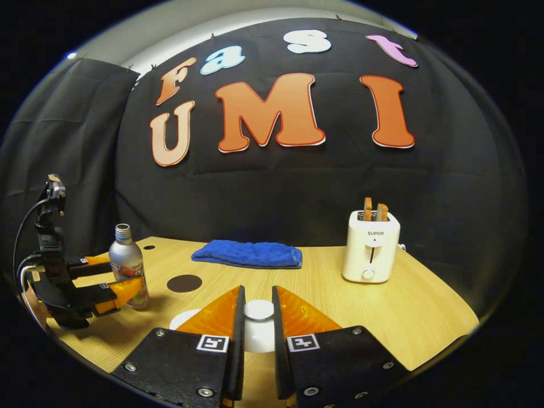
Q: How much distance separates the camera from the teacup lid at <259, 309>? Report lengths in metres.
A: 0.111
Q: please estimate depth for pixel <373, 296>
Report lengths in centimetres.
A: 28.5
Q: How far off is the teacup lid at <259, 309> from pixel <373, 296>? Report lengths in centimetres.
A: 30.9
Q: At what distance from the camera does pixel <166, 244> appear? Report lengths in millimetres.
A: 675
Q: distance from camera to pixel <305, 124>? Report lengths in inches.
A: 19.5
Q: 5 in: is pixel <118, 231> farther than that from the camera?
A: Yes.
